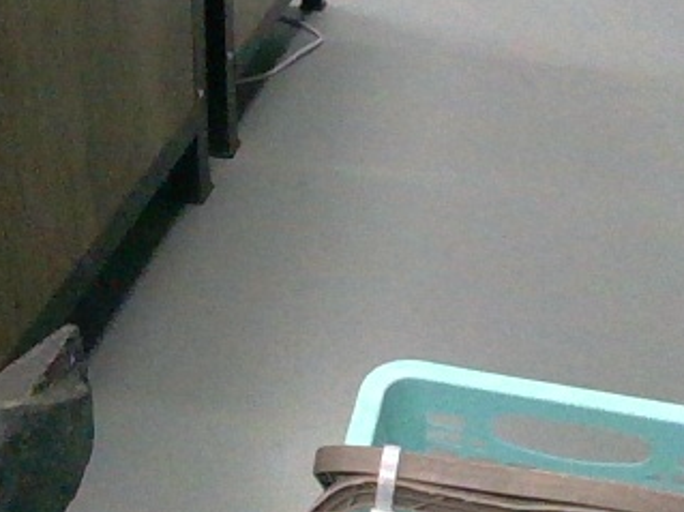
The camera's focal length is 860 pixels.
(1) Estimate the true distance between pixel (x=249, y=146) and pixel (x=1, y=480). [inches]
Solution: 47 inches
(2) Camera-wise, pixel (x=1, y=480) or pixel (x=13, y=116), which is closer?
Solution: pixel (x=1, y=480)
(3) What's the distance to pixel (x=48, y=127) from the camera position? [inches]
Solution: 27 inches
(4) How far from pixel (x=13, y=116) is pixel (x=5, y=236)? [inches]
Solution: 4 inches
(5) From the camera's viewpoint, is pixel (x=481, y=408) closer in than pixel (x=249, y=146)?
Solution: yes
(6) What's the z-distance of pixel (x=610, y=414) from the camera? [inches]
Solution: 24 inches
